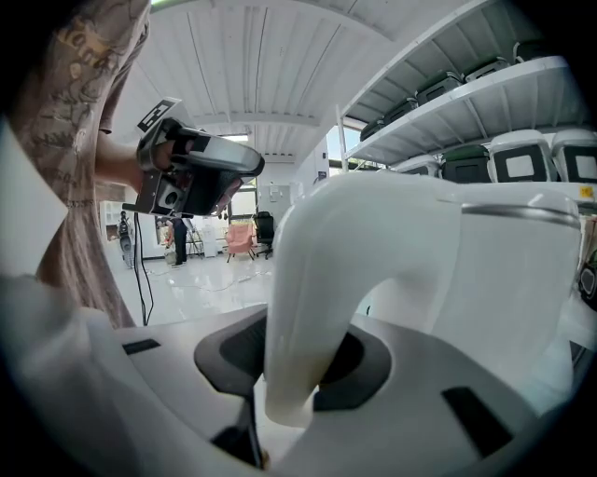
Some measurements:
| farther object (the spot at pixel (204, 229) | the handle near (298, 307)) | the spot at pixel (204, 229) |
| the spot at pixel (369, 156)–the handle near (298, 307) distance | 142 centimetres |
| proximity winner the spot at pixel (213, 269) vs the spot at pixel (276, 179) | the spot at pixel (213, 269) |
| closest between the spot at pixel (267, 148) and the spot at pixel (369, 156) | the spot at pixel (369, 156) |
| farther object (the spot at pixel (400, 147) | the spot at pixel (254, 169)) | the spot at pixel (400, 147) |
| true distance the spot at pixel (276, 179) to the spot at pixel (254, 169) | 428 centimetres |
